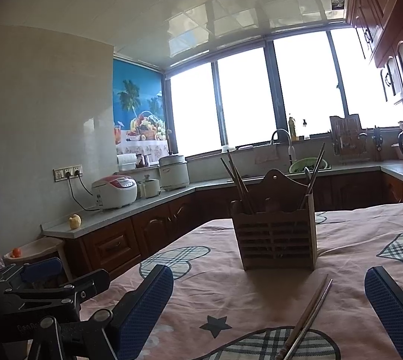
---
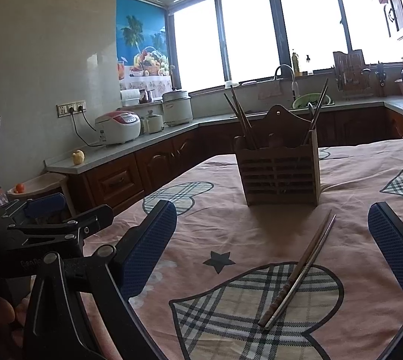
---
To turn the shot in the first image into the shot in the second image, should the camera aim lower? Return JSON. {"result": "yes"}
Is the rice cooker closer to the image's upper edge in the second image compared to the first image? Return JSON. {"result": "yes"}
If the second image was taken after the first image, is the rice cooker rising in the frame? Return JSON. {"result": "yes"}
